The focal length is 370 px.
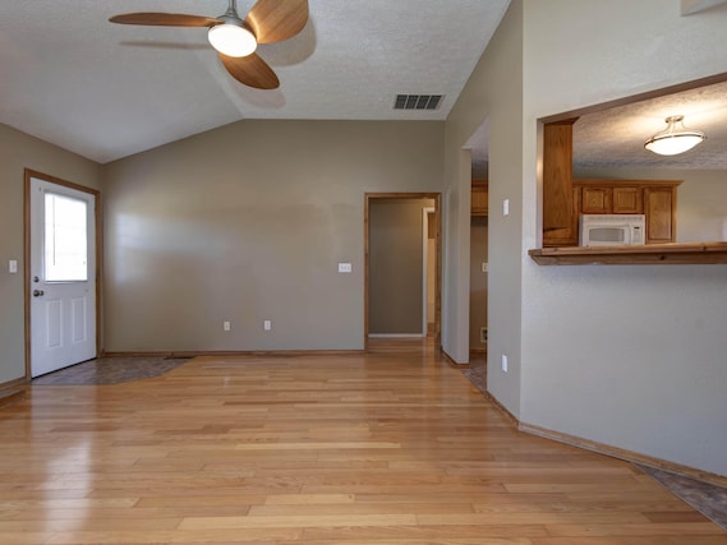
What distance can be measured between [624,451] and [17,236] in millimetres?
5292

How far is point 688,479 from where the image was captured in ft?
6.23

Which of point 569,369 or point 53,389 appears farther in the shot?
point 53,389

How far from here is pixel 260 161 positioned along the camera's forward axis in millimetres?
4891

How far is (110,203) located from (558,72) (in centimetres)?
514

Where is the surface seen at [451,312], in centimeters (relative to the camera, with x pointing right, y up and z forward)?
(108, -48, 449)

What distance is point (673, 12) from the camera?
1898 mm

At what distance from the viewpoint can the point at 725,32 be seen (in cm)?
176

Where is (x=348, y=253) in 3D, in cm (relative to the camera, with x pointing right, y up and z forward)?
(-19, 25, 490)

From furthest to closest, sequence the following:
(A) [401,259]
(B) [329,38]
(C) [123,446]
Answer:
(A) [401,259] > (B) [329,38] > (C) [123,446]

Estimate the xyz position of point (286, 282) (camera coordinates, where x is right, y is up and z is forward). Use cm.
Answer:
(-99, -13, 492)

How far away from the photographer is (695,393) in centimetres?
193

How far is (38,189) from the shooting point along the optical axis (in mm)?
3968

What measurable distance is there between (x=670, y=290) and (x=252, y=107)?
446cm

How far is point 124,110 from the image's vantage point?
388cm

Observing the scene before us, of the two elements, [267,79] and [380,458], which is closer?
[380,458]

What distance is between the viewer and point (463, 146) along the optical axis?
399 cm

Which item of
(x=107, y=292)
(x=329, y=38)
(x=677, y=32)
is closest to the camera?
(x=677, y=32)

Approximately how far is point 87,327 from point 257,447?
11.7ft

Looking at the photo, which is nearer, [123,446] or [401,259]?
[123,446]

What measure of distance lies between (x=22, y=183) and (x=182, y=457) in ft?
11.0

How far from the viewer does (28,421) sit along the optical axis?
2817mm

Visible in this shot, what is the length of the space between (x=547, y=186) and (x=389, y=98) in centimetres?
241
